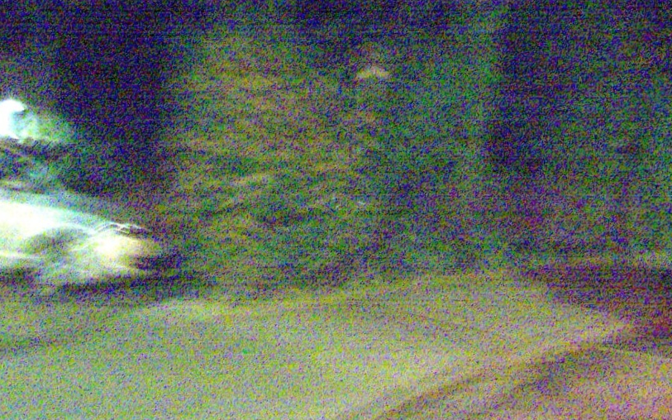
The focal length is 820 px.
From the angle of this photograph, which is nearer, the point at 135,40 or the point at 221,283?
the point at 221,283

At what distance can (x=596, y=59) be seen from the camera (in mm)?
11134

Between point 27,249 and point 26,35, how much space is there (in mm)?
14705

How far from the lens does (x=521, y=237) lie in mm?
11246

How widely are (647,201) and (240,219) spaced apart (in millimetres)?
8117

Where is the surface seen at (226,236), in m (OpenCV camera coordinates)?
(-0.97, 0.22, 7.26)

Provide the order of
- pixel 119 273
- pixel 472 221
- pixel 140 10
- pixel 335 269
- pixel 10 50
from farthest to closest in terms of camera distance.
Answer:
pixel 140 10
pixel 10 50
pixel 472 221
pixel 335 269
pixel 119 273

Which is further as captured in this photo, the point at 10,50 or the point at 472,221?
the point at 10,50

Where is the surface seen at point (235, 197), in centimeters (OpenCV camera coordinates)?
(-90, -11, 731)

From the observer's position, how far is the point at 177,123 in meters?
7.38

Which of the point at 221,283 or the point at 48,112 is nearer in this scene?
the point at 221,283

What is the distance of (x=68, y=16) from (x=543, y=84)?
509 inches

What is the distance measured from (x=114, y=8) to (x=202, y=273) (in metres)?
14.7

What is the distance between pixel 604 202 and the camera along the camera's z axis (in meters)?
12.8

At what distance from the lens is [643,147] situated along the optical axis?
42.7 ft

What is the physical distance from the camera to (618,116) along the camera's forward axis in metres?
12.2

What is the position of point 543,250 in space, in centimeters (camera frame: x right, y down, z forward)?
(270, 50, 1099)

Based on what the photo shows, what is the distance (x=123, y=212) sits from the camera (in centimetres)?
827

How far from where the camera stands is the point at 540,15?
11.1m

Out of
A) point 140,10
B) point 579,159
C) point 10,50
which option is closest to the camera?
point 579,159

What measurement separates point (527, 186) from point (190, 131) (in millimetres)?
5413

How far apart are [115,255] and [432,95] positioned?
383 centimetres

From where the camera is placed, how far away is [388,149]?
329 inches
